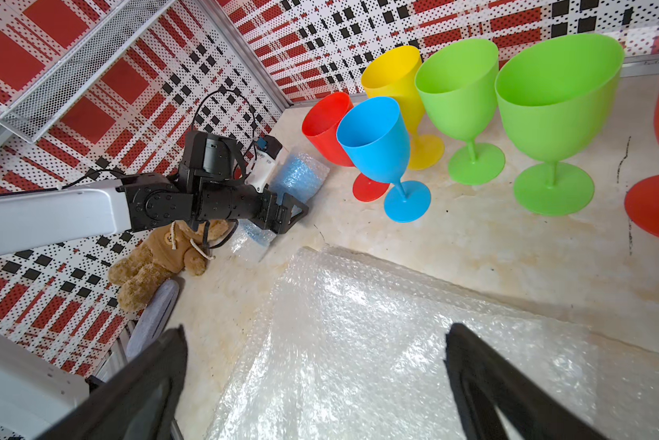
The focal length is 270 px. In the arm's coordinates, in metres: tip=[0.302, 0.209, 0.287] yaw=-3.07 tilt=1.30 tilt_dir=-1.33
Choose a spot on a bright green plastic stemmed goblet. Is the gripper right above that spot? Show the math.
Bright green plastic stemmed goblet: pixel (456, 75)
Spot straight below the gripper: (457, 436)
Error right in the image: about 0.135 m
Error up in the image: about 0.307 m
Image right, in the arm's axes = (cos(yaw), sin(yaw)) = (cos(-3.07), sin(-3.07)) = (-0.997, -0.072)
Image up, in the arm's axes = (-sin(yaw), cos(yaw)) = (0.072, -0.997)
Move = error right * image right + error up * image up = 0.135 * (-0.997, -0.072) + 0.307 * (0.072, -0.997) = (-0.112, -0.316) m
Target = tip + move = (0.302, 0.209) + (-0.112, -0.316) = (0.190, -0.107) m
Distance to move = sqrt((-0.112)^2 + (-0.316)^2) = 0.335 m
Lined up (within 0.02 m)? 0.335 >= 0.02, so no
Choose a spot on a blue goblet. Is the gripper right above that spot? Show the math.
Blue goblet: pixel (387, 143)
Spot straight below the gripper: (457, 436)
Error right in the image: about 0.035 m (measured parallel to the ground, though from here the point appears left of the landing spot)
Error up in the image: about 0.230 m
Image right, in the arm's axes = (cos(yaw), sin(yaw)) = (cos(-3.07), sin(-3.07)) = (-0.997, -0.072)
Image up, in the arm's axes = (-sin(yaw), cos(yaw)) = (0.072, -0.997)
Move = error right * image right + error up * image up = 0.035 * (-0.997, -0.072) + 0.230 * (0.072, -0.997) = (-0.018, -0.232) m
Target = tip + move = (0.302, 0.209) + (-0.018, -0.232) = (0.284, -0.023) m
Distance to move = sqrt((-0.018)^2 + (-0.232)^2) = 0.233 m
Lined up (within 0.02 m)? 0.233 >= 0.02, so no
